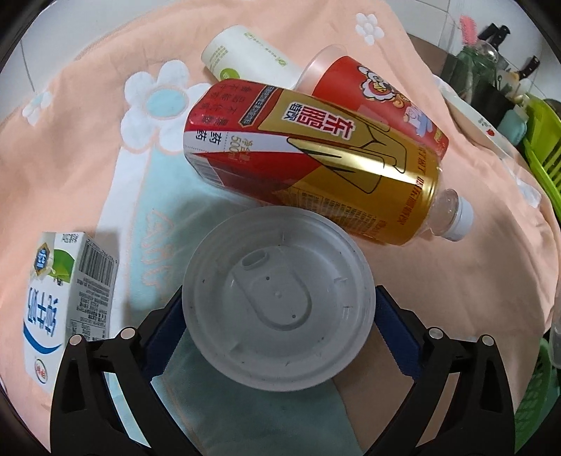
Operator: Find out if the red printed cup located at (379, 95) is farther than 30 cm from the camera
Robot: no
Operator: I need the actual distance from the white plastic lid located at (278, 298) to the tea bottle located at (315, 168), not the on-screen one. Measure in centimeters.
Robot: I get 6.7 cm.
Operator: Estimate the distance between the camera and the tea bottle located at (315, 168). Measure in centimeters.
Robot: Looks like 9.4 cm.
